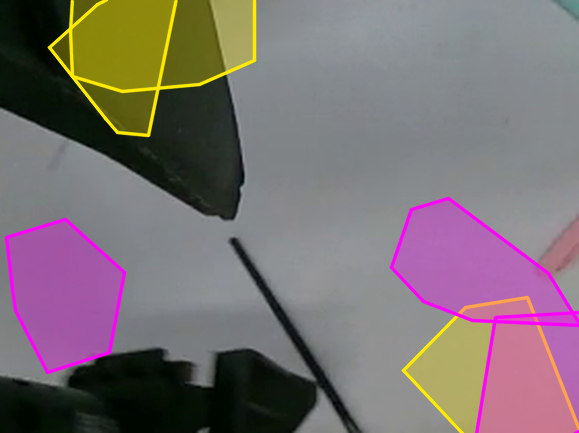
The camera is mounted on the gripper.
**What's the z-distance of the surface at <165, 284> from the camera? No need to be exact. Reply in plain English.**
Around 0.57 m.

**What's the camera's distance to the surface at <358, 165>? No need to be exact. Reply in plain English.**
Maybe 0.50 m.

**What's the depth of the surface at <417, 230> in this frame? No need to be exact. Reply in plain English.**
Roughly 0.49 m from the viewpoint.

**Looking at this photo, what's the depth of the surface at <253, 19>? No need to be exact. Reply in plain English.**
Maybe 0.53 m.

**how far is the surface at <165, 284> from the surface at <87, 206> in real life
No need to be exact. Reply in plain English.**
Looks like 0.08 m.

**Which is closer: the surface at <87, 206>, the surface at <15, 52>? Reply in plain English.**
The surface at <15, 52>, it seems.

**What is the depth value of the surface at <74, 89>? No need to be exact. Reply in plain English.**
Maybe 0.09 m.

